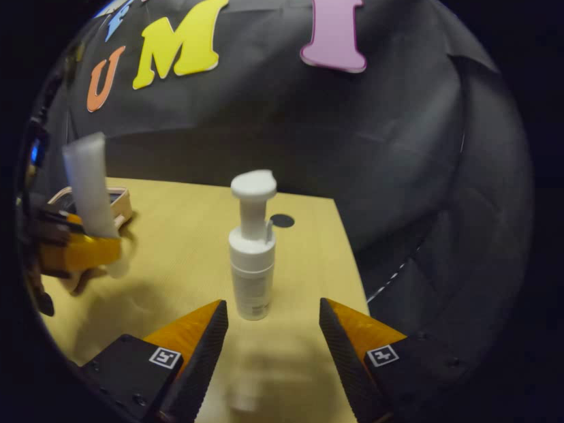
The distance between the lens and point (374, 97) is 50.5 cm.
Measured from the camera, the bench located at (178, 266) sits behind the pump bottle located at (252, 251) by 17.3 cm.
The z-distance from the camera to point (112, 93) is 50.0 cm.
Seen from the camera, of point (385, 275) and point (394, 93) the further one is point (385, 275).
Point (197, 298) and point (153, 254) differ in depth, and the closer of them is point (197, 298).
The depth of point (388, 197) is 67.3 cm.
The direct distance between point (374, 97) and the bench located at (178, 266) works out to 66.7 cm.
